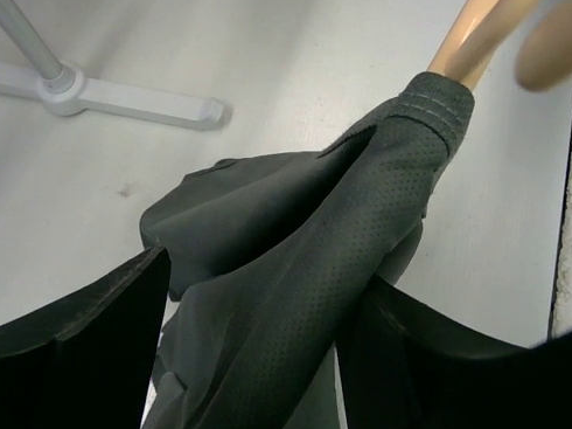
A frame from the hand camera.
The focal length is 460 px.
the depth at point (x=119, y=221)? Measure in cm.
47.3 cm
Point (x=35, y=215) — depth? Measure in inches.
18.7 in
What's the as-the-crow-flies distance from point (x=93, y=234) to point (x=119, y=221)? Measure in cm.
3.0 cm
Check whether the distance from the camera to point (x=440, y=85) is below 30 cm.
yep
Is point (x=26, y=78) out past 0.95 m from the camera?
nope
